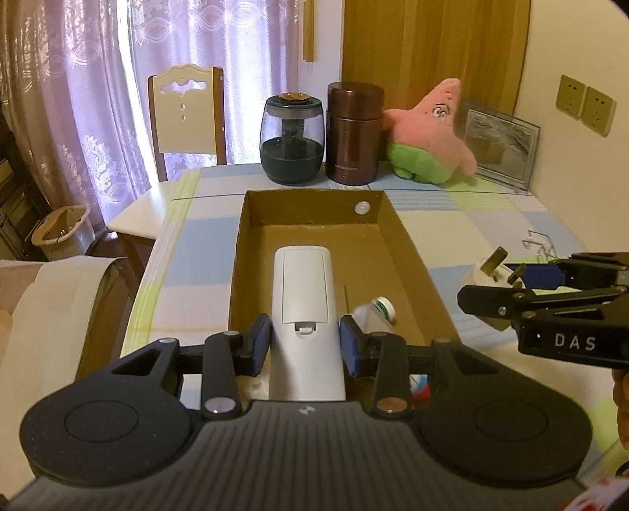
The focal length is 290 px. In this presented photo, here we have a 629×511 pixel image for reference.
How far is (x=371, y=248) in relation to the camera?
42.8cm

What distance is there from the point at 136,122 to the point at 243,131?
0.569 metres

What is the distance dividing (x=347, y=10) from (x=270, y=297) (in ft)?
1.768

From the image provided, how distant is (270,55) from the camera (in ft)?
3.747

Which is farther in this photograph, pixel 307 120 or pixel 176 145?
pixel 176 145

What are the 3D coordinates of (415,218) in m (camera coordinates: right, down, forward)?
(0.192, -0.056, 0.492)

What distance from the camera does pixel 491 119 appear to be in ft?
1.806

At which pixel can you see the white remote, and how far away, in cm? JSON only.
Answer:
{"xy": [303, 291], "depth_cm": 16.2}

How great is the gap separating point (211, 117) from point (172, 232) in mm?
773

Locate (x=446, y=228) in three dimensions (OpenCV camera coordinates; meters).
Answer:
(0.245, -0.037, 0.471)

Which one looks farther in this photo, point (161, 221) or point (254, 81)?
point (254, 81)

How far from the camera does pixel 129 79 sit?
105.3 cm

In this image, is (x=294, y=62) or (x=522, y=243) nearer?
(x=522, y=243)

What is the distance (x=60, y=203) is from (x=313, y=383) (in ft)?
6.824

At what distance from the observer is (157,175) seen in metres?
1.285

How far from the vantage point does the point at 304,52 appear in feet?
2.543

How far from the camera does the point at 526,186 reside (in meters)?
0.570

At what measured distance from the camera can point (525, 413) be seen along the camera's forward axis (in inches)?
1.82
